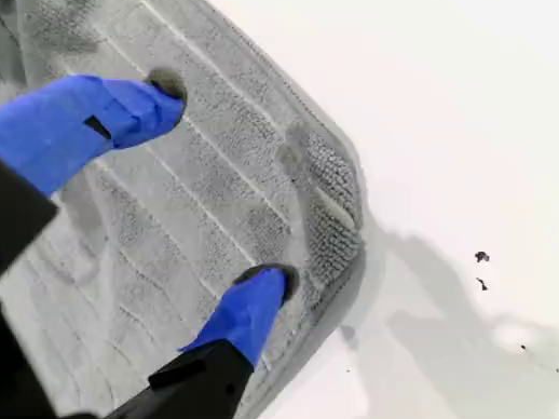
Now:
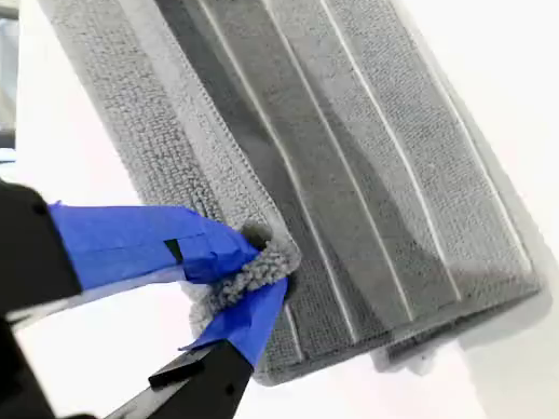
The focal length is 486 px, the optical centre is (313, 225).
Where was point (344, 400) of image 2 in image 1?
out of view
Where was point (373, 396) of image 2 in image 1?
out of view
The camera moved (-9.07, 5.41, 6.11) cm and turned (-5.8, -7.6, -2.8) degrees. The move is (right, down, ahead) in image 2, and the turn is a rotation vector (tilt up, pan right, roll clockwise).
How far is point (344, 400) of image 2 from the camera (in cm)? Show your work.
In image 1: out of view, so can't triangulate
Depth by eye ~ 25.3 cm
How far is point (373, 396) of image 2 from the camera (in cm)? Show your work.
In image 1: out of view, so can't triangulate
Depth by eye ~ 23.8 cm
